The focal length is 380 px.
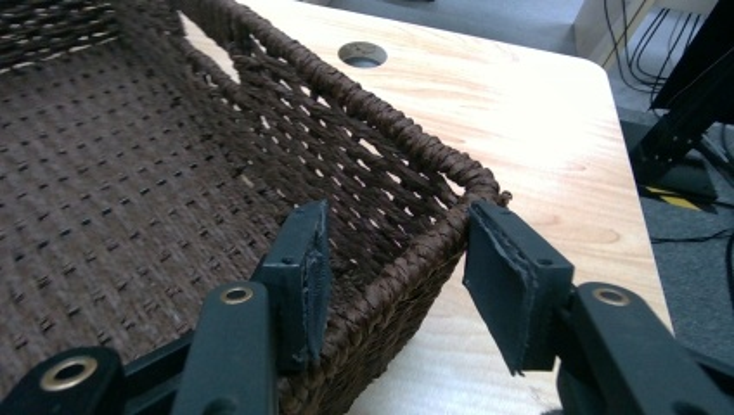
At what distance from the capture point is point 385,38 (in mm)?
401

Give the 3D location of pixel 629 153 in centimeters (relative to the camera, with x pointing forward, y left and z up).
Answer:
(126.5, -89.1, 18.3)

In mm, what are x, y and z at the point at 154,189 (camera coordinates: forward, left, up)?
(230, 130, 11)

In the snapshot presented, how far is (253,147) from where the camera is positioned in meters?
0.230

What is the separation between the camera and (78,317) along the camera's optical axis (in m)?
0.181

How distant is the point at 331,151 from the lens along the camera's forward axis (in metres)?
0.182

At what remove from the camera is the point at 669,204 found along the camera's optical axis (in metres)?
1.169

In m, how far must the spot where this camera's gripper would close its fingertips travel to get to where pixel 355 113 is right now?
0.069

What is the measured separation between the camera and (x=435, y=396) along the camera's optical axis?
7.46 inches

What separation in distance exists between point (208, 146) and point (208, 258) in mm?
87

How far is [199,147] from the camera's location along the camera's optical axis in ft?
0.828

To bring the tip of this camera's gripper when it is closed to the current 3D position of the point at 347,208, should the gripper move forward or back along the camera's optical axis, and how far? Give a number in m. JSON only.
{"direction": "forward", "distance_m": 0.081}

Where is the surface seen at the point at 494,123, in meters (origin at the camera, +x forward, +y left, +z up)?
(0.326, -0.111, 0.073)

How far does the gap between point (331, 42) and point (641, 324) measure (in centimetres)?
38.8

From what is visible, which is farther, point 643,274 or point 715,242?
point 715,242

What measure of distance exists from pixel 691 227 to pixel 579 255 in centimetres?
120.6

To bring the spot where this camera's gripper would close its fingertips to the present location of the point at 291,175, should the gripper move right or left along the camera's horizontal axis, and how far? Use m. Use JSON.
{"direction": "left", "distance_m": 0.051}

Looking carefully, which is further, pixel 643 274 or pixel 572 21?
pixel 572 21

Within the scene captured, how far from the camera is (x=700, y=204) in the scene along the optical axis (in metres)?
1.174

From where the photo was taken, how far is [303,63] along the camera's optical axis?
169 millimetres

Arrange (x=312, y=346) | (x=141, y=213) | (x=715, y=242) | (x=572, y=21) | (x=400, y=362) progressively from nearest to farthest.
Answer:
(x=312, y=346)
(x=400, y=362)
(x=141, y=213)
(x=715, y=242)
(x=572, y=21)

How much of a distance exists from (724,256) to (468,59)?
1.173 meters

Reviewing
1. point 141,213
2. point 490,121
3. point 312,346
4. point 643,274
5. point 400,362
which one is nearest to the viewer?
point 312,346

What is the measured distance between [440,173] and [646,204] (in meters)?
1.326

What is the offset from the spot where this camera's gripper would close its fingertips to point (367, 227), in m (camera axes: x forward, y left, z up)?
(0.075, 0.008, -0.004)

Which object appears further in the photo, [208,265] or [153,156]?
[153,156]

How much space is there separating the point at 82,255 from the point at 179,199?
0.056 m
